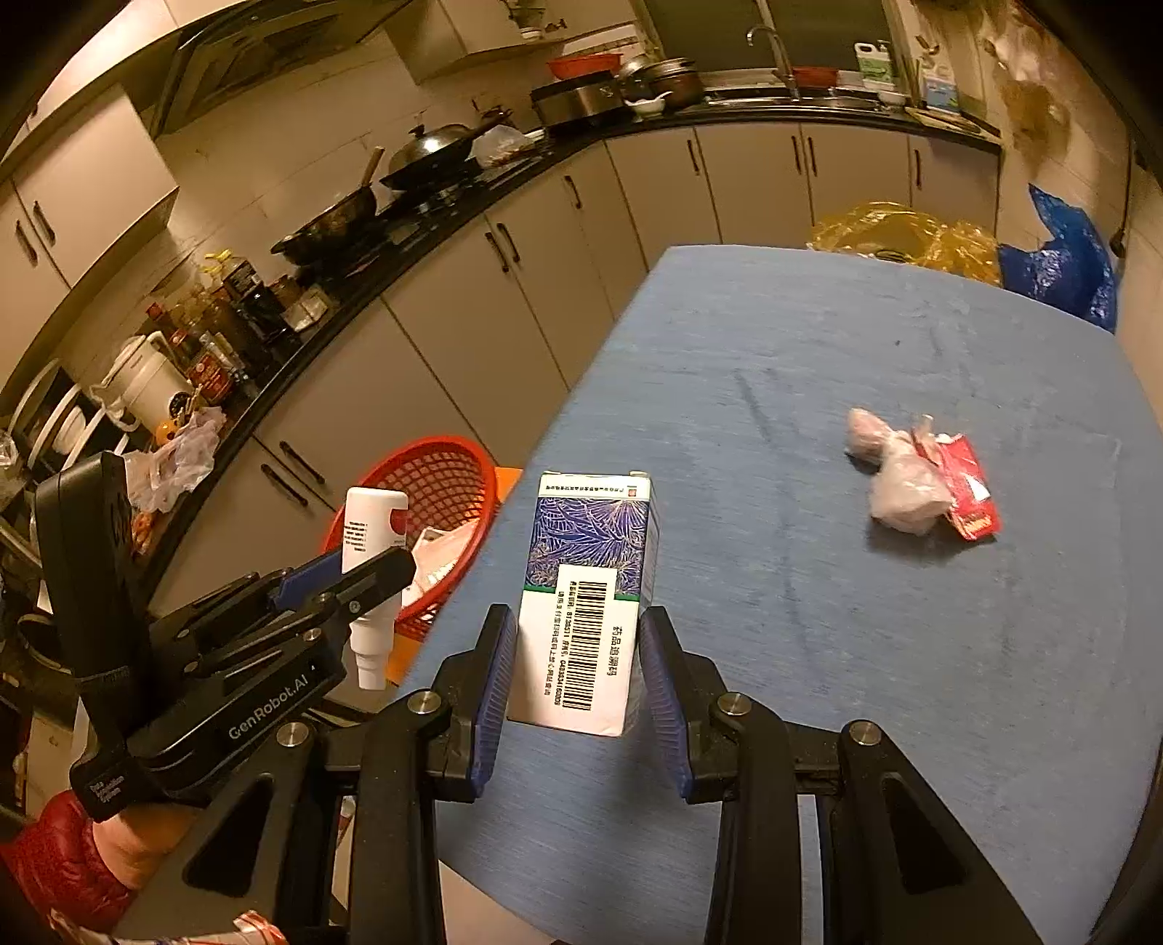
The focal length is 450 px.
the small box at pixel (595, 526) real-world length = 3 in
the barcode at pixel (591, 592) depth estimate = 5 in
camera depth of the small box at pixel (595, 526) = 5 in
